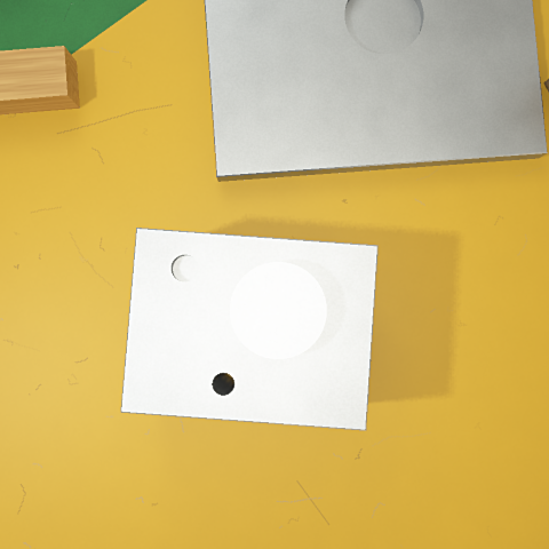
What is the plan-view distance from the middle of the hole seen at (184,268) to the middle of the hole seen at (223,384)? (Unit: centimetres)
4.2 cm
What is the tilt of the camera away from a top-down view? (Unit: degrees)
3°
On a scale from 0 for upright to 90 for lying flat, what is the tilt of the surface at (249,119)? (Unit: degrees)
90°
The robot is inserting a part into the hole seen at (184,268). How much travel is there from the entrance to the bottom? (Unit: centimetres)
0.5 cm
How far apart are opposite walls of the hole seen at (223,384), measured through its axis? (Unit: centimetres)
0.8 cm
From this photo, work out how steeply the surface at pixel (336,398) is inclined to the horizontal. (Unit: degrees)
0°
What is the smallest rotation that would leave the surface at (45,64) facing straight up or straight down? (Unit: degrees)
0°
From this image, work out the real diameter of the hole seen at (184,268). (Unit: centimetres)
0.9 cm
